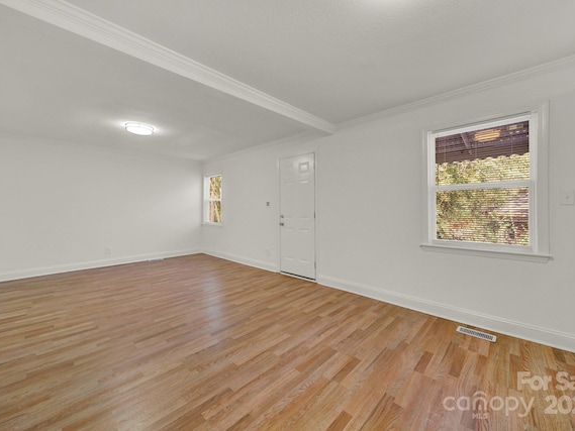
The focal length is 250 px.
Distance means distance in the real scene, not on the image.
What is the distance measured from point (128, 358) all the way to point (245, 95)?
265 cm

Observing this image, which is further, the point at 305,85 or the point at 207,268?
the point at 207,268

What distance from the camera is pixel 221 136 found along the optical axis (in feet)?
14.6

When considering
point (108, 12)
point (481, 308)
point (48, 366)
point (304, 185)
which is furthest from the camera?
point (304, 185)

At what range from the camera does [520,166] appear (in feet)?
7.64

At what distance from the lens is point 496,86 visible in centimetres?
239

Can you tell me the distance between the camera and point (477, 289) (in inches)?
99.6

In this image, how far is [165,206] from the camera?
20.6 ft

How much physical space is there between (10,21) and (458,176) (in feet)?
12.6

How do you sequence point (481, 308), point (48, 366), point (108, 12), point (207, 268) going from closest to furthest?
point (108, 12), point (48, 366), point (481, 308), point (207, 268)

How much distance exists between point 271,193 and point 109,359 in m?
3.43

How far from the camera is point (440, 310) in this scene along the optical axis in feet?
9.04

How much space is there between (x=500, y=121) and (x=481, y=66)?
630mm

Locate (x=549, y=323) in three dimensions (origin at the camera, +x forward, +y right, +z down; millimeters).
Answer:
(2151, 2366, 974)

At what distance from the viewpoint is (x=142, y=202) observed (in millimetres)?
5920

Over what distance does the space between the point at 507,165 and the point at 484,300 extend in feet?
4.56

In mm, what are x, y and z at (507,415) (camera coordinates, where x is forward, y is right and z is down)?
(1456, 1338, 1211)

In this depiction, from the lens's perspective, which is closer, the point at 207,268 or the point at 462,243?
the point at 462,243

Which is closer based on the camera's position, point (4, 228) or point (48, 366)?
point (48, 366)

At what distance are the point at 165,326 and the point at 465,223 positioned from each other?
3.41m

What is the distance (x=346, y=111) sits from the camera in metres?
3.24

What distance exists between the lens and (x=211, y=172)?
21.5ft

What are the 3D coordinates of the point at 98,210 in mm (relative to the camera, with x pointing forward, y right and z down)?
(5328, -3859, -106)
